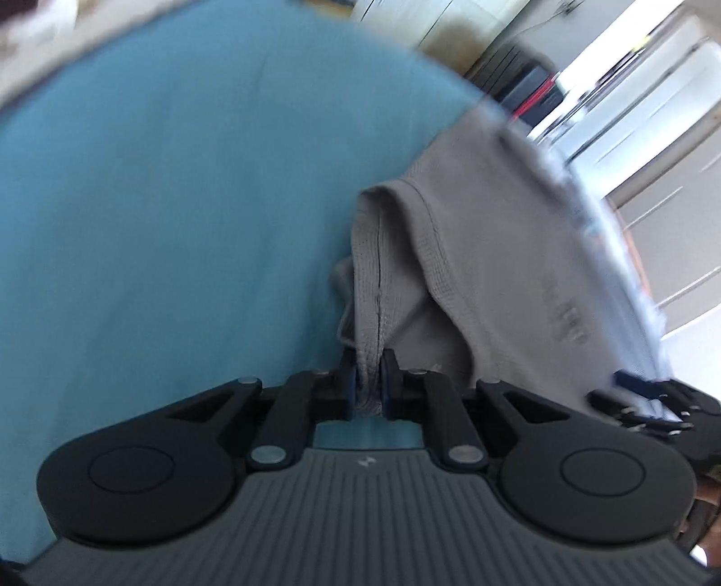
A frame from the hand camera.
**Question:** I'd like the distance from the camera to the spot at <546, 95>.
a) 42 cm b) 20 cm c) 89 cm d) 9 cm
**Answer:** c) 89 cm

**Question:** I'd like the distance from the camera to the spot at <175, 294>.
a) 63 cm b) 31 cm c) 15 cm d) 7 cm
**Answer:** c) 15 cm

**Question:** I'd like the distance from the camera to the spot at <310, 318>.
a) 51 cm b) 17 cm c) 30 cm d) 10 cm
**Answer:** b) 17 cm

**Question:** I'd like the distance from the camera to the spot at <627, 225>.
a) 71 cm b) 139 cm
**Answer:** b) 139 cm

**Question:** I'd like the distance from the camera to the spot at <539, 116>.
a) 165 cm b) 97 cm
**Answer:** b) 97 cm

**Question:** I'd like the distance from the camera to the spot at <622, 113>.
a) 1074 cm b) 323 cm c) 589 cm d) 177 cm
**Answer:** d) 177 cm

